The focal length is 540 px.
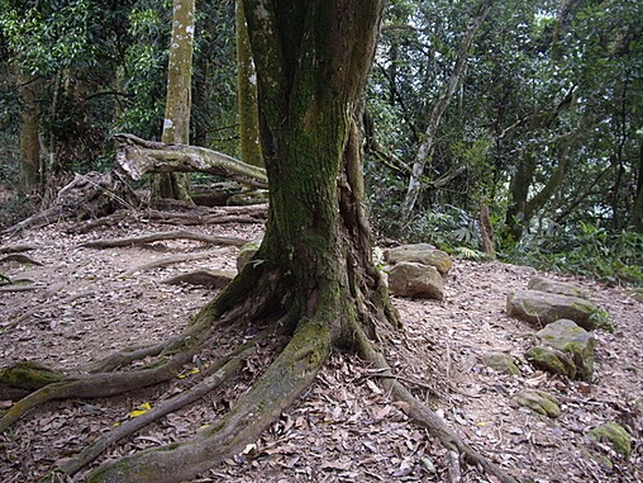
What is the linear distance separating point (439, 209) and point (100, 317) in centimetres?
626

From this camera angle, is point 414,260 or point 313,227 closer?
point 313,227

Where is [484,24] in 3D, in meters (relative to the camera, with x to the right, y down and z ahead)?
(3.33, -4.43, 10.80)

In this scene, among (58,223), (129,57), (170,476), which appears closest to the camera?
(170,476)

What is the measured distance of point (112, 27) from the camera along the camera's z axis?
1059cm

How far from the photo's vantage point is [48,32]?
10067mm

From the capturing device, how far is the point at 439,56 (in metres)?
10.9

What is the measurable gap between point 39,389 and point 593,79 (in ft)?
30.9

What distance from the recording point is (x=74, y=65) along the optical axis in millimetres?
10363

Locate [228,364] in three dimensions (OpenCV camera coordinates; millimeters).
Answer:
(-588, 779, 3447)

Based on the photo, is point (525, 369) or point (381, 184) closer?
point (525, 369)

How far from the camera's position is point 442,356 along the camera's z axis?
4.10m

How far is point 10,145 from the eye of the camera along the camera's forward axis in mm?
18063

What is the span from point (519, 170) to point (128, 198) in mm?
8172

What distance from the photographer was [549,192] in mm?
11404

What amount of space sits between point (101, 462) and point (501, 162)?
10.6 metres

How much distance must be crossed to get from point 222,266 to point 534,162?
8197 millimetres

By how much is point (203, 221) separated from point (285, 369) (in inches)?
203

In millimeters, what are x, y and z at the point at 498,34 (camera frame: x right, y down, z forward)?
(3615, -4223, 10794)

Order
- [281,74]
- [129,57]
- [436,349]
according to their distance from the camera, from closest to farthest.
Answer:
[281,74]
[436,349]
[129,57]

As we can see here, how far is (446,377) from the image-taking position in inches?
151

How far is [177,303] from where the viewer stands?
200 inches

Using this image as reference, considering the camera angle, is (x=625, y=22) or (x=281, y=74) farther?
(x=625, y=22)
